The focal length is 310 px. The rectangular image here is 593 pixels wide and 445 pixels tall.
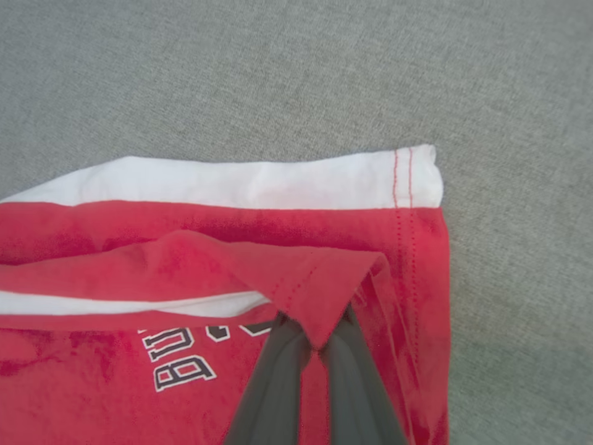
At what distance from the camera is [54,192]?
0.161 metres

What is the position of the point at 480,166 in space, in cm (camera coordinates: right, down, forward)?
(7.0, -2.1, 11.4)

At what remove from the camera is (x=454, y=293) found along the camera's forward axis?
0.359 ft

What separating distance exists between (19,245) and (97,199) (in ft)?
0.164

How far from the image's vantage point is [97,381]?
5.45 inches

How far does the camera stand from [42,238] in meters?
0.155

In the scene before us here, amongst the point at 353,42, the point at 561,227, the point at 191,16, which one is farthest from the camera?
the point at 191,16

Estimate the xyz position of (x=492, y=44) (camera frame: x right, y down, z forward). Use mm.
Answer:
(78, -71, 122)

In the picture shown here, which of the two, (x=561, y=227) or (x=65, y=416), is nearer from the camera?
(x=561, y=227)

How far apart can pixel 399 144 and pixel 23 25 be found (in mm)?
229

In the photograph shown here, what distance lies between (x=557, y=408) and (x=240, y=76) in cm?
18.2

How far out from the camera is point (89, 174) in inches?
6.16

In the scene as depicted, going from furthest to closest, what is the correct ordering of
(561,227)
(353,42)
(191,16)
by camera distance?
(191,16) > (353,42) > (561,227)

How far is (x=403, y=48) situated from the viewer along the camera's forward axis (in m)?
0.129

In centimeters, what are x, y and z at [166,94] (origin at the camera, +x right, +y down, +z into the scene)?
(-6.1, -6.0, 15.2)

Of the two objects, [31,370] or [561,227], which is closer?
[561,227]

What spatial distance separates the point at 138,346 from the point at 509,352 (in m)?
0.154

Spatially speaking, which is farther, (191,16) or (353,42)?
(191,16)

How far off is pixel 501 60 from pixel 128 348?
0.201 metres

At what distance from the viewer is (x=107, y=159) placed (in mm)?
155

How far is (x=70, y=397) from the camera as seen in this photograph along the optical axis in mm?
139

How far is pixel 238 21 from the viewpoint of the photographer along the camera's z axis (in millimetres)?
149

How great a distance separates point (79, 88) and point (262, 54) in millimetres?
100
